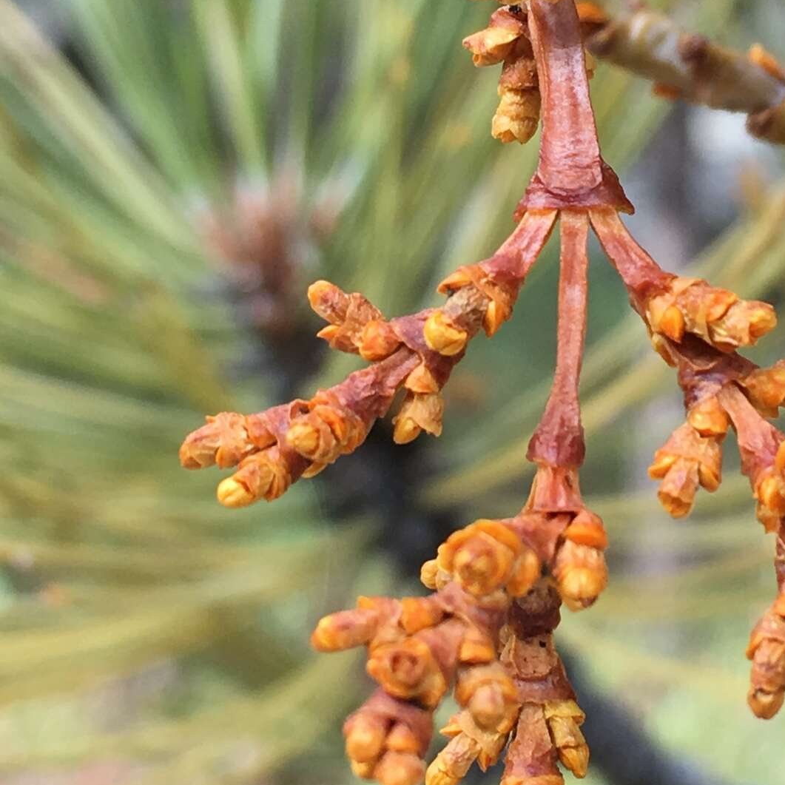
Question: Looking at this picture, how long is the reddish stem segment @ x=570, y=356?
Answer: 1.3 centimeters

